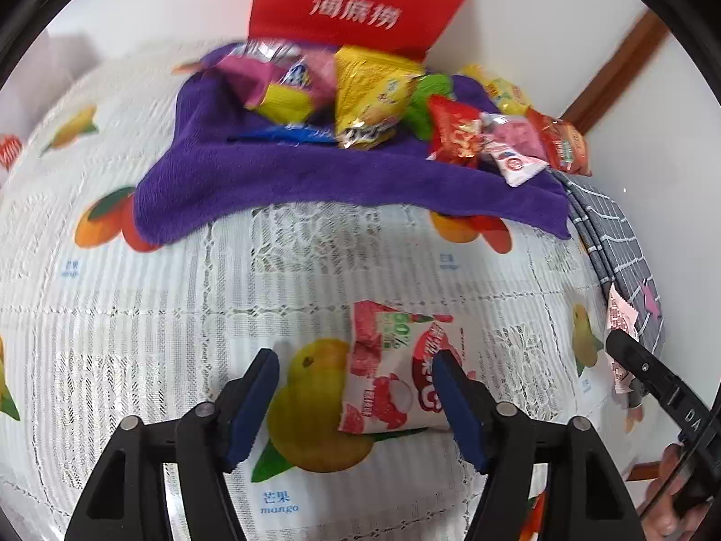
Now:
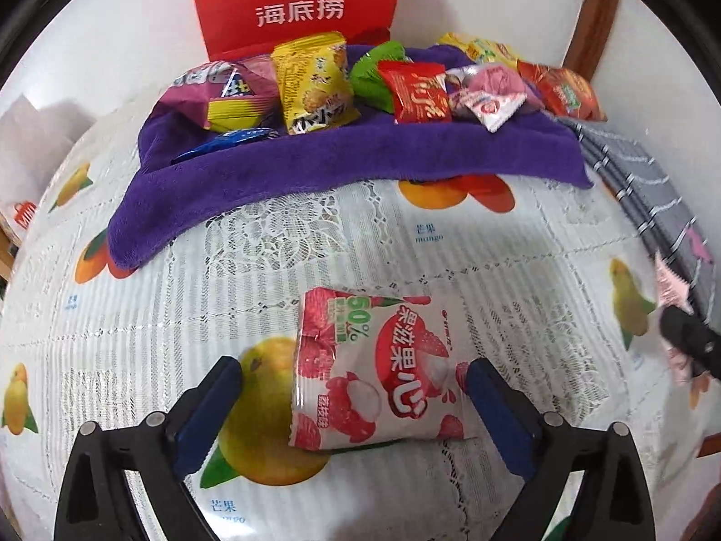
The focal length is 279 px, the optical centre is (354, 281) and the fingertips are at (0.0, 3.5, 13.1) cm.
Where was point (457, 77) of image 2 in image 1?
[484, 121]
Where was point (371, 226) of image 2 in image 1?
[406, 248]
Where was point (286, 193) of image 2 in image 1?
[335, 201]
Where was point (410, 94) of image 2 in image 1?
[450, 133]
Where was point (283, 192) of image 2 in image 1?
[332, 199]
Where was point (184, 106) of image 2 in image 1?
[240, 80]
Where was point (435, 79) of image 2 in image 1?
[472, 123]
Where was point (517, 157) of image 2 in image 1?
[521, 207]
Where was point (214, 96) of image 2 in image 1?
[274, 80]
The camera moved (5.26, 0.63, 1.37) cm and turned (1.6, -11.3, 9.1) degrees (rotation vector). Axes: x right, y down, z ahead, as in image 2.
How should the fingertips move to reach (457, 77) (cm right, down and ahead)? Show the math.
In image 1: (484, 121)
Lens distortion: large, but it has little effect on this depth
With the camera's turn undone = (484, 121) rotated by (-1.6, 11.3, -9.1) degrees = (525, 89)
Parallax in x = 525 - 457 = 68 px
Pixels from centre = 525 - 354 = 171 px
Depth = (focal length · move right - pixels from centre · move ahead) / parallax = (279 · 5.26 - 171 · 1.37) / 68 = (1467.54 - 234.27) / 68 = 1233.27 / 68 = 18.1 cm
Right of the camera ≈ 9.0 cm
Down from the camera ≈ -17.6 cm
Offset = (right, down, depth) - fingertips = (9.0, -17.6, 18.1) - (0.0, 3.5, 13.1) = (9.0, -21.1, 5.0) cm
Is that point where the fingertips would close? no
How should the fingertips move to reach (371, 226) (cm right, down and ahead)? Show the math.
In image 1: (406, 248)
Lens distortion: small
With the camera's turn undone = (406, 248) rotated by (-1.6, 11.3, -9.1) degrees = (460, 241)
Parallax in x = 460 - 371 = 89 px
Pixels from centre = 460 - 354 = 106 px
Depth = (focal length · move right - pixels from centre · move ahead) / parallax = (279 · 5.26 - 106 · 1.37) / 89 = (1467.54 - 145.22) / 89 = 1322.32 / 89 = 14.9 cm
Right of the camera = (x - centre x) · depth / focal length = (371 - 354) · 14.9 / 279 = 0.9 cm
Down from the camera = (y - centre y) · depth / focal length = (226 - 281) · 14.9 / 279 = -2.9 cm
Offset = (right, down, depth) - fingertips = (0.9, -2.9, 14.9) - (0.0, 3.5, 13.1) = (0.9, -6.4, 1.8) cm
Is that point where the fingertips would close? no
